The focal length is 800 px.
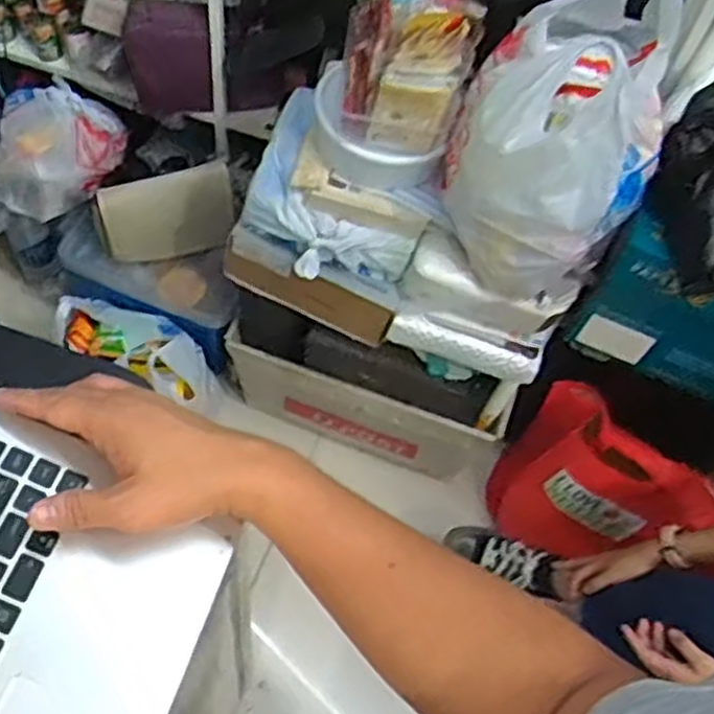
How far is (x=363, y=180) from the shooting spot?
1.138m

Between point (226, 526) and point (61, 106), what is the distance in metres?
1.267

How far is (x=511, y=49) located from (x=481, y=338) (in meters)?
0.402

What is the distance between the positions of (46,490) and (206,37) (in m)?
1.102

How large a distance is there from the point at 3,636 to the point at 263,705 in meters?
1.033

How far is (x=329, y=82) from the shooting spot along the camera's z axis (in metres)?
1.084

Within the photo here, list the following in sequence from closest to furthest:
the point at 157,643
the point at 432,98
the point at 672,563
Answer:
the point at 157,643, the point at 432,98, the point at 672,563

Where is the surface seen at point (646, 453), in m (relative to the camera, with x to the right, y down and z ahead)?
(0.454, 0.156, 1.363)

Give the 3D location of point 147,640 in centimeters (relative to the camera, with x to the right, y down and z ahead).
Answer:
(-11.9, 16.0, 43.4)

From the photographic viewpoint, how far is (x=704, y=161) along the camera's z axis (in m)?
1.084

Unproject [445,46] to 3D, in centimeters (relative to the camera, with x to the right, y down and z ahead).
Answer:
(10.7, -39.7, 104.8)

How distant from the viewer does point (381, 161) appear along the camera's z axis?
1107mm

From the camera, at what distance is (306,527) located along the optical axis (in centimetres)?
44.9

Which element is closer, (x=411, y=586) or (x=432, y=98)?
(x=411, y=586)

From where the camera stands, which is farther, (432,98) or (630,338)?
(630,338)

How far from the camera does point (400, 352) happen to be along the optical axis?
1286 mm

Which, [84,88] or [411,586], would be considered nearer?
[411,586]

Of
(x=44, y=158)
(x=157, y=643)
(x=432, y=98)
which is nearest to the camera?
(x=157, y=643)

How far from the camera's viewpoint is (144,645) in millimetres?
433

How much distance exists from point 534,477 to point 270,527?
1.038 metres

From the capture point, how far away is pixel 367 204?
115.5 centimetres

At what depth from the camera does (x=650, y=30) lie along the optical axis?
40.62 inches

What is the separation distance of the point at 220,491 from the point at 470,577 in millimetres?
149
